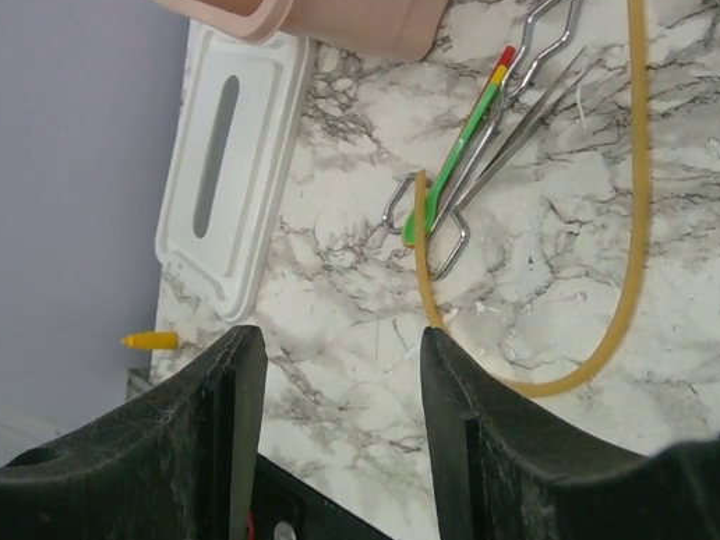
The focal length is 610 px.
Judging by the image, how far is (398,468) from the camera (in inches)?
17.06

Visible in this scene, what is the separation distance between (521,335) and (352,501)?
0.659 feet

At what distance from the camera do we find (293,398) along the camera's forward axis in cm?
52.9

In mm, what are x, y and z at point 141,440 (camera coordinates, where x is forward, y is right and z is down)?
(79, -29, 22)

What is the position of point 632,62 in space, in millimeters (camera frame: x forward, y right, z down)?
(318, 145, -110)

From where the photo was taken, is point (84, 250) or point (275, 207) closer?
point (275, 207)

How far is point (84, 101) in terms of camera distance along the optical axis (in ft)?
2.345

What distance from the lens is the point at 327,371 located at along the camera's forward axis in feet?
1.635

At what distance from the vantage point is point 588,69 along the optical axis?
1.115ft

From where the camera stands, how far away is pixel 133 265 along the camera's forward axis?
0.777 metres

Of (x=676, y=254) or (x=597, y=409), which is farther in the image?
(x=597, y=409)

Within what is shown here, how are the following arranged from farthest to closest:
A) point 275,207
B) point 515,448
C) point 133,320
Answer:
1. point 133,320
2. point 275,207
3. point 515,448

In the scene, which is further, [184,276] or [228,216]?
[184,276]

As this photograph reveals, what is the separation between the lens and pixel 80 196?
0.724 metres

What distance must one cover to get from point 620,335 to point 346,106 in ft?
0.947

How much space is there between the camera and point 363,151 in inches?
18.88

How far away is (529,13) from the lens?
367 millimetres

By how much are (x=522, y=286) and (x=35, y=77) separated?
1.981 ft

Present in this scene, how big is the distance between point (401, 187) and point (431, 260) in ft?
0.200

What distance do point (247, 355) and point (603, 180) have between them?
0.874ft

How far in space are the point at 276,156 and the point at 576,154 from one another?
0.951 feet

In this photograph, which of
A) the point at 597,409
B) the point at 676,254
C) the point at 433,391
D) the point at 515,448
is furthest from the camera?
the point at 597,409

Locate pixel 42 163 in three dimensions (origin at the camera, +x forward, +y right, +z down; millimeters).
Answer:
(693, -366, -122)
